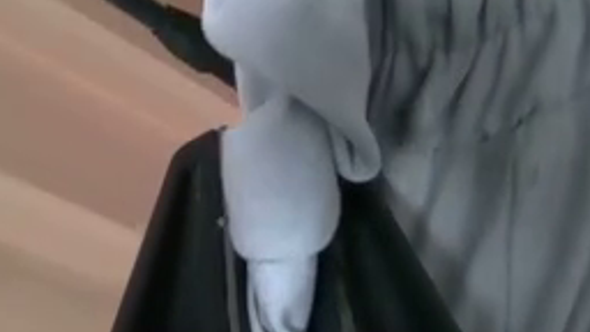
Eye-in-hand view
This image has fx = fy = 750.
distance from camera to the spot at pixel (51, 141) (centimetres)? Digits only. 69.8
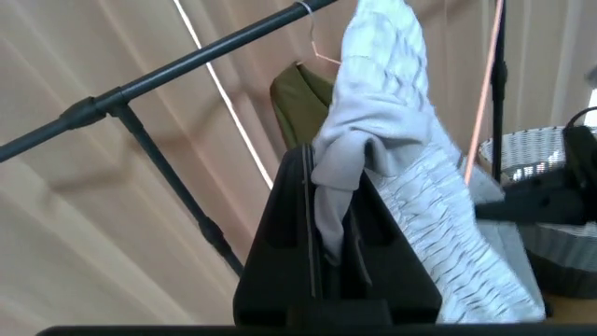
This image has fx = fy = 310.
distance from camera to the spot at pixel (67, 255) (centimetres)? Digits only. 65.9
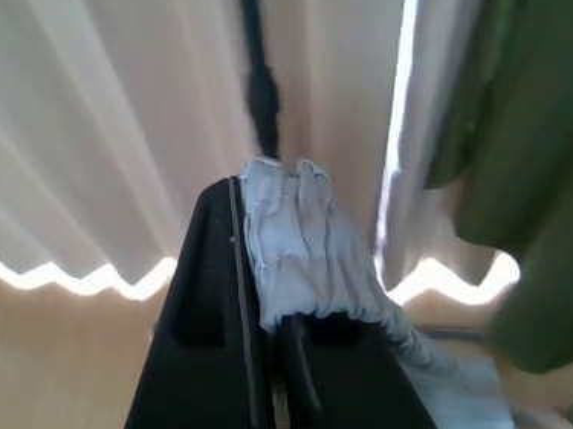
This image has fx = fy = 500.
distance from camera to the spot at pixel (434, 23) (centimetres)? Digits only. 59.2
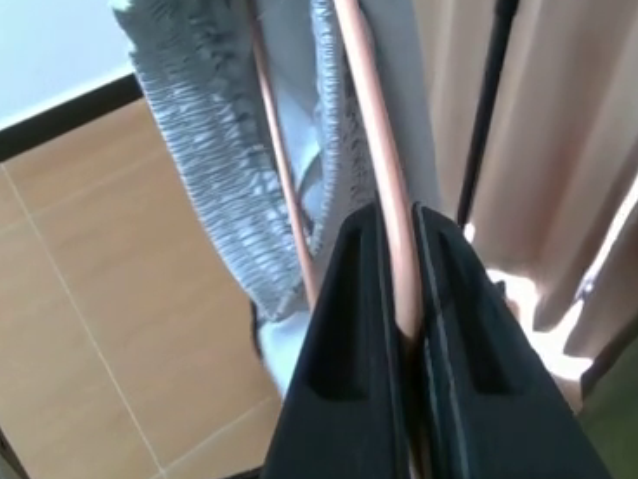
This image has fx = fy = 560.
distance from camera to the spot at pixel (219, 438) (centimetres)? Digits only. 111.7
